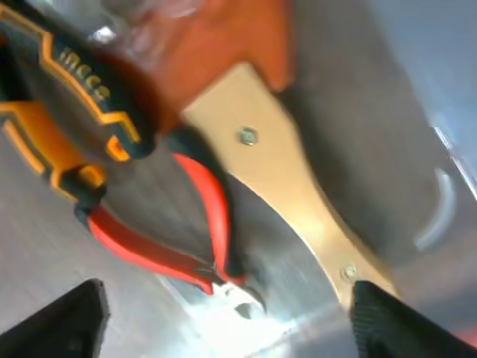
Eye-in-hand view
left-right and up-down from the gripper axis to the wooden-handled brush at pixel [292, 200] (centimeters; positive means right and up): (2.9, 0.5)
depth at the wooden-handled brush at pixel [292, 200] (centimeters): 13.8
forward distance from the fingertips along the gripper's axis to the orange-and-black tool handle at pixel [80, 81] (centimeters): 5.6
jaw alignment to the orange-and-black tool handle at pixel [80, 81] (centimeters; count right and up as positive): (-5.6, 5.4)
